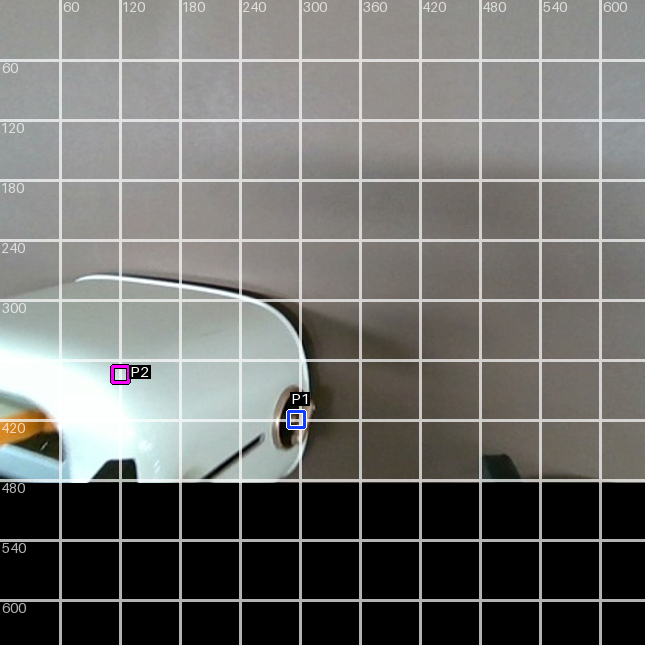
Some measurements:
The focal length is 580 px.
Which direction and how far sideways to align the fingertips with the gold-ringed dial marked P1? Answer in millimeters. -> left: 27 millimeters
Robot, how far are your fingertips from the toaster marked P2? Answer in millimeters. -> 163 millimeters
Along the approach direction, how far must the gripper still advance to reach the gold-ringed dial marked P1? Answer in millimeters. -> 204 millimeters
